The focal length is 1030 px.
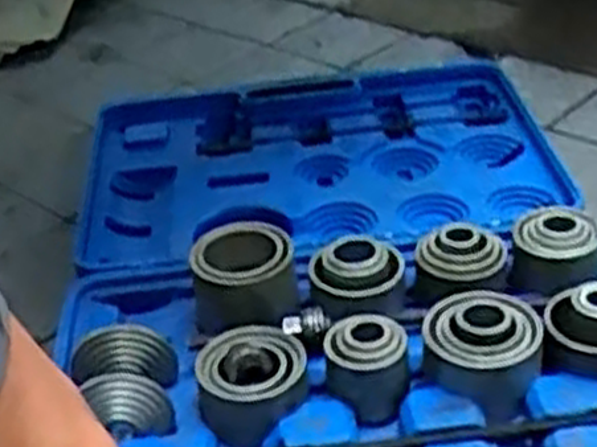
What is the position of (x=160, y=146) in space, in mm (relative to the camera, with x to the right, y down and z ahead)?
(-155, -87, 1159)

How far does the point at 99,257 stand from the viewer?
970 millimetres

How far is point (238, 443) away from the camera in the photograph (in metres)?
0.770

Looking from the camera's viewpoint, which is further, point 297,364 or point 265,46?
point 265,46

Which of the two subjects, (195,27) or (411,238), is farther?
(195,27)

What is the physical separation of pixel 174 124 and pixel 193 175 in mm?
98

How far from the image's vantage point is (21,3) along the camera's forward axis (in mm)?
1571

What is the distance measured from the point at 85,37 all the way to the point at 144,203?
638mm

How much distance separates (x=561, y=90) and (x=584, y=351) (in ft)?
1.989

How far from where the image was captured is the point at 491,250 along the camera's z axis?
857 millimetres

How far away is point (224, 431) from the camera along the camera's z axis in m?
0.774

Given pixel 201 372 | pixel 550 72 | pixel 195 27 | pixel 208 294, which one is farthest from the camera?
pixel 195 27

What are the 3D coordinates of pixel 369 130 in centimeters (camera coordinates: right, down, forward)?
(8.0, -10.4, 115.1)

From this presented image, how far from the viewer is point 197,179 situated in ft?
3.629

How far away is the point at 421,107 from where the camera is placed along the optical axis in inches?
45.20

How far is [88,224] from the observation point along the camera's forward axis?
3.325 ft

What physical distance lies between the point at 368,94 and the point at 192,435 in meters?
0.557

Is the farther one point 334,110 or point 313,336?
point 334,110

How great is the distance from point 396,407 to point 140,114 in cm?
56.9

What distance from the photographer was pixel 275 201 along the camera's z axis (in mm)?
1036

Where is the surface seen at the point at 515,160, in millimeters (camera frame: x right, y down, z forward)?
(219, -64, 1044)

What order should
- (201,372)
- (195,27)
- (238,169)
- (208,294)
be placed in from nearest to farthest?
(201,372) < (208,294) < (238,169) < (195,27)

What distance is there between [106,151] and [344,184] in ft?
0.907
